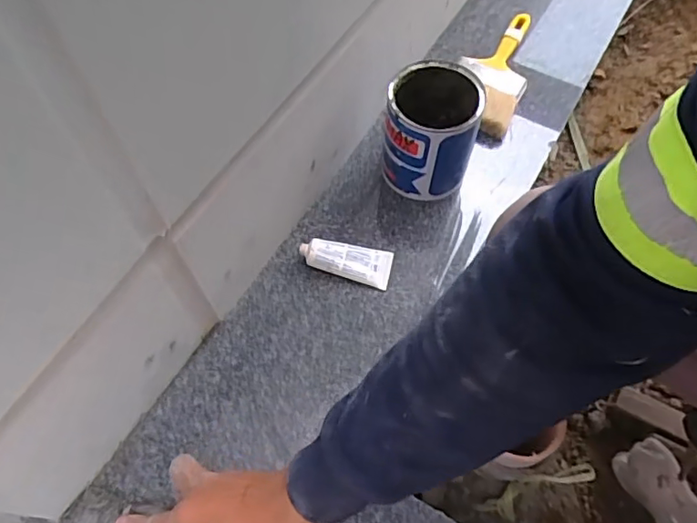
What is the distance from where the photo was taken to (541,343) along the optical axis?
0.287 metres

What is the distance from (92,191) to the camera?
333mm

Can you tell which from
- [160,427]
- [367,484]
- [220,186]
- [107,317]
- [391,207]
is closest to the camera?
[367,484]

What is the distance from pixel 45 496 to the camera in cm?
44.9

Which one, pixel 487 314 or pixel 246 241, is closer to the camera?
pixel 487 314

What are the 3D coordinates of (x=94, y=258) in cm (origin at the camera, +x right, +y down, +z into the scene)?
(-16.8, -0.2, 35.8)

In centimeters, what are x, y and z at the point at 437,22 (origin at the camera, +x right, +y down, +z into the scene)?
(13.0, -34.7, 78.7)

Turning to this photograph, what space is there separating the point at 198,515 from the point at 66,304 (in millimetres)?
173

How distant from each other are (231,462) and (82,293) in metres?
0.227

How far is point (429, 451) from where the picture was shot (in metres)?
0.327

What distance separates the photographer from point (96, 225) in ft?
1.140

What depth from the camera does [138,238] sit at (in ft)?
1.273

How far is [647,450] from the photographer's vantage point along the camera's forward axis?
1.823ft

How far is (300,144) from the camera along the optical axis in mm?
567

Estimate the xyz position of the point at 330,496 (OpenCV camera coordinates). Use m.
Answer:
(-0.012, 0.151, 0.349)

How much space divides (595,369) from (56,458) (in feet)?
1.354

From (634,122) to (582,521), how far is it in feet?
2.031

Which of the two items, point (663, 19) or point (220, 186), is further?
point (663, 19)

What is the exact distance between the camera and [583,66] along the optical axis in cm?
76.7

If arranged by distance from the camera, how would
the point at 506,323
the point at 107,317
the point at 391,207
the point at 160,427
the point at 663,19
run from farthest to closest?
the point at 663,19 → the point at 391,207 → the point at 160,427 → the point at 107,317 → the point at 506,323

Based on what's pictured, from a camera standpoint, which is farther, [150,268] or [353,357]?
[353,357]

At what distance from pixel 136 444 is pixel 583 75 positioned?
28.73 inches

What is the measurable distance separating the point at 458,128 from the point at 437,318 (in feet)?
0.947
